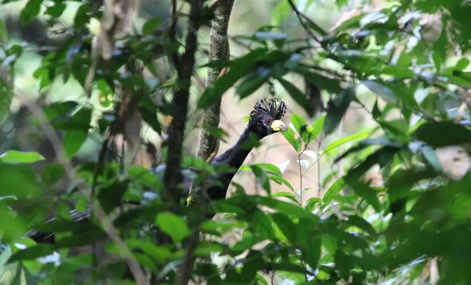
The length of the large green leaf @ (345, 141) is what?
A: 23 cm
B: 43 cm
C: 12 cm
D: 81 cm
C

Say the depth of the large green leaf @ (345, 141).
A: 93 cm
B: 178 cm
B

